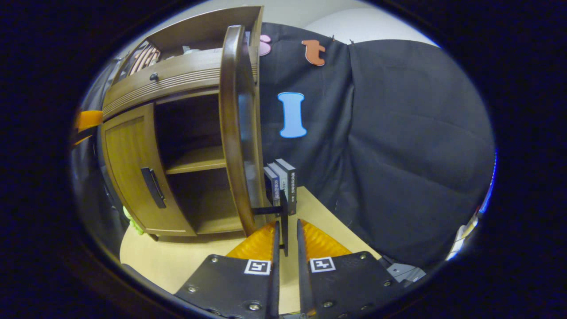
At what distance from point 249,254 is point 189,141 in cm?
69.6

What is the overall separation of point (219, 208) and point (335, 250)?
19.58 inches

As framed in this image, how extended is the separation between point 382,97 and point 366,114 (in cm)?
17.2

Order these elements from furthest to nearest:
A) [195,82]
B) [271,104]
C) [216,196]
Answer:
[271,104], [216,196], [195,82]

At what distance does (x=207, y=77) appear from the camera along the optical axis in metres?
0.246

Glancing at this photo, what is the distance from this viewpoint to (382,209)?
0.651 metres

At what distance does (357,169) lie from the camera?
82.2 centimetres

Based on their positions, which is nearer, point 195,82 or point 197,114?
point 195,82

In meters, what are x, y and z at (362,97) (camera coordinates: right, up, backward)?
(0.488, 0.462, -0.701)

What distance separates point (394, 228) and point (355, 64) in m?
1.213

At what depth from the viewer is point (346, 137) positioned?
88.6 cm

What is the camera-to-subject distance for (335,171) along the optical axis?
3.220 feet

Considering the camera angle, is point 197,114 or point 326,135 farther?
point 326,135

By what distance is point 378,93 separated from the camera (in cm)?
59.4

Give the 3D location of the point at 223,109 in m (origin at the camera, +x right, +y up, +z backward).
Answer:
(-0.042, 0.041, -0.084)

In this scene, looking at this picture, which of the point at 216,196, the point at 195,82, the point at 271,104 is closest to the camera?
the point at 195,82

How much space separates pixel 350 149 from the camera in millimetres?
872

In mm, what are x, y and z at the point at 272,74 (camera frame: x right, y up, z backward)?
(-67, 554, -638)

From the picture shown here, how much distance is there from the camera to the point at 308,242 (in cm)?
9.1

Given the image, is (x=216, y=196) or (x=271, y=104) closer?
(x=216, y=196)

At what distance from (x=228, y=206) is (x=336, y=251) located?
494 millimetres

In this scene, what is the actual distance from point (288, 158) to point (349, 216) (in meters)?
0.665

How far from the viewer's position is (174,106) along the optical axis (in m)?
0.325
